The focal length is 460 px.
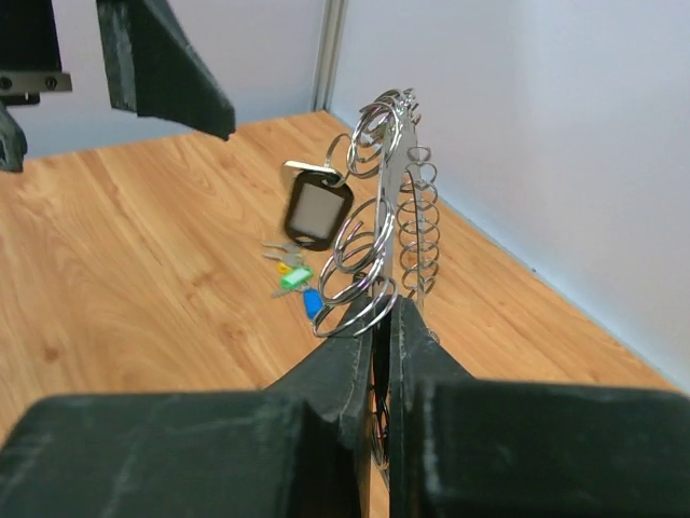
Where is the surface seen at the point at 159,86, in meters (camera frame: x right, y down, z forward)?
(-0.085, -0.079, 0.218)

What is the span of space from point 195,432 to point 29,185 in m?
0.739

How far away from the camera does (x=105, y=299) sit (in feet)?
1.725

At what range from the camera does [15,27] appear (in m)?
0.209

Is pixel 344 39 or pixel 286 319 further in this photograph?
pixel 344 39

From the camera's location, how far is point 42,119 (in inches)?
27.38

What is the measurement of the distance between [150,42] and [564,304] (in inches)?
24.59

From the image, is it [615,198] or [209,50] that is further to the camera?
[209,50]

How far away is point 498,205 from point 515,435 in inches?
29.63

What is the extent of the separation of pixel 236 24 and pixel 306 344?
0.573 metres

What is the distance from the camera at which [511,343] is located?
22.89 inches

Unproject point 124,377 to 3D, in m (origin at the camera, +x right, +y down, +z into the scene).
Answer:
(-0.212, 0.114, 0.463)

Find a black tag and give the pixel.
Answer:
[314,212]

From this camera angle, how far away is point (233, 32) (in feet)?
2.601

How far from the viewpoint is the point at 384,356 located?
0.108 m

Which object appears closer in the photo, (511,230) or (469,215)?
(511,230)

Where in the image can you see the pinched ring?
[395, 183]

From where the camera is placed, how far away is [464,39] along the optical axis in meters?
0.694

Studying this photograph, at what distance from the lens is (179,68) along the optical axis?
0.210 meters
